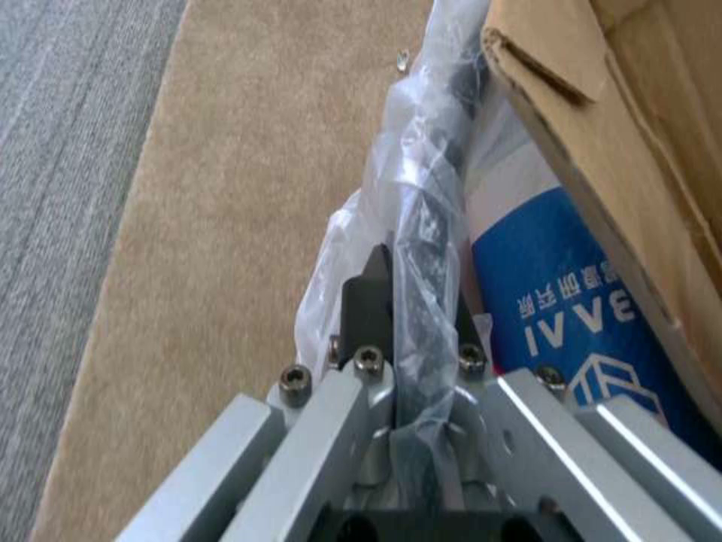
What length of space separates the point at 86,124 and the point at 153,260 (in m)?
0.210

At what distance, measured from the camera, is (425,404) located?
9.9 cm

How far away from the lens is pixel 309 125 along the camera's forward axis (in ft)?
1.841

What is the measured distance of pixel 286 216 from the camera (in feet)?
1.607

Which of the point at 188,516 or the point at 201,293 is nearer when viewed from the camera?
the point at 188,516

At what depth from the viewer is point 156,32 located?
0.600 metres

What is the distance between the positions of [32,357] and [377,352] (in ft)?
1.486

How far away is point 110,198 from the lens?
46.8 centimetres

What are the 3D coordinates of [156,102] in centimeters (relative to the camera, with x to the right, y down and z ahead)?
(-30.4, -18.9, 53.9)

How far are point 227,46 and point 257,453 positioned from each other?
64.6 cm

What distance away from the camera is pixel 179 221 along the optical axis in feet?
1.525

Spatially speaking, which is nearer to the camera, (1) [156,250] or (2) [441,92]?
(2) [441,92]

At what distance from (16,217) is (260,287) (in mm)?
306

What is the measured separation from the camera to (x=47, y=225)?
44.2 cm

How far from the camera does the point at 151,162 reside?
494 millimetres

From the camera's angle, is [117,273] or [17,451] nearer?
[17,451]

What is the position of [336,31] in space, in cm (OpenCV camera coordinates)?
(-4.5, -32.8, 66.2)

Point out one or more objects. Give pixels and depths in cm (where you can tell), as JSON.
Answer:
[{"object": "blue cup", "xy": [572, 316], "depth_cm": 12.5}, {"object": "cardboard", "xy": [640, 151]}]
